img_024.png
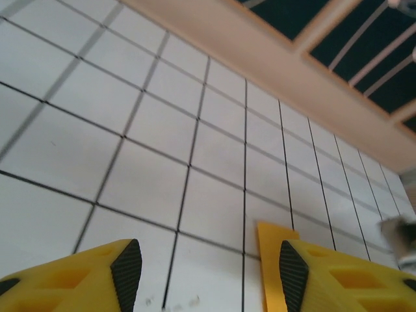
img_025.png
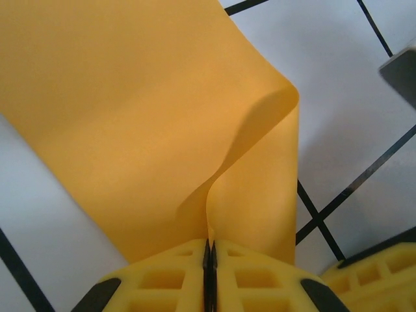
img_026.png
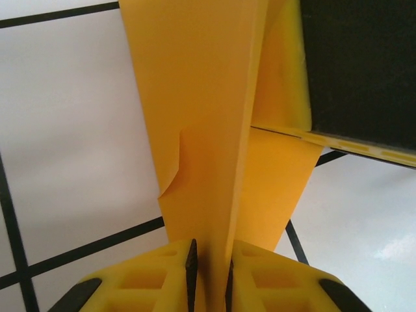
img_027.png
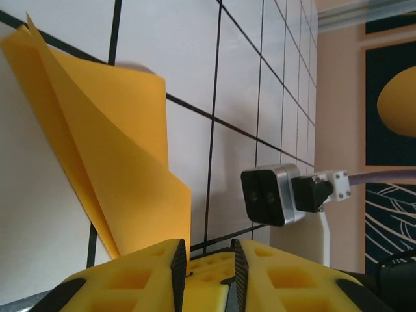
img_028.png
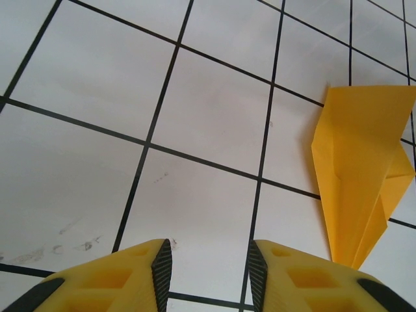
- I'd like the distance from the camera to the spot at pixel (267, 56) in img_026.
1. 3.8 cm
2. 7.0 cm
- 2.
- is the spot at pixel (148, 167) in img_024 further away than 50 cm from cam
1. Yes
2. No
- 2.
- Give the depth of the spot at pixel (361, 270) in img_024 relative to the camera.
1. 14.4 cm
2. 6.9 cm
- 2.
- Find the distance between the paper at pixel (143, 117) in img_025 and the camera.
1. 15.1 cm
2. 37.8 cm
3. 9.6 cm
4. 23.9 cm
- 3.
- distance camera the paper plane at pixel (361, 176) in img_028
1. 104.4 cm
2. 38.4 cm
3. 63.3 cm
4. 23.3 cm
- 4.
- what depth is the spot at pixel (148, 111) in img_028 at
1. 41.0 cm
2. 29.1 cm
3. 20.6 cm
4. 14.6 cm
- 3.
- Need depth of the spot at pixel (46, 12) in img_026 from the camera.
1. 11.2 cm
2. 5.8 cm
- 1.
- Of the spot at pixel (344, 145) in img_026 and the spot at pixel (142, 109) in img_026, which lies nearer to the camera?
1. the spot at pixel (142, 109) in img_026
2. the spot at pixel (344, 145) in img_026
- 2.
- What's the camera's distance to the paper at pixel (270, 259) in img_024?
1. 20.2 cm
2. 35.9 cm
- 2.
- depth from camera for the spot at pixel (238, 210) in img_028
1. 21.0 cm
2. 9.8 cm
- 1.
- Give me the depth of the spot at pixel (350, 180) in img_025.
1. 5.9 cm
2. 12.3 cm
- 2.
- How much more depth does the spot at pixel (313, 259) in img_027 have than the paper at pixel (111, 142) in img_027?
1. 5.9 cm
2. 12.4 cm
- 1.
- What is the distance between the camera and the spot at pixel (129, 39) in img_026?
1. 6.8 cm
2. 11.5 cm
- 2.
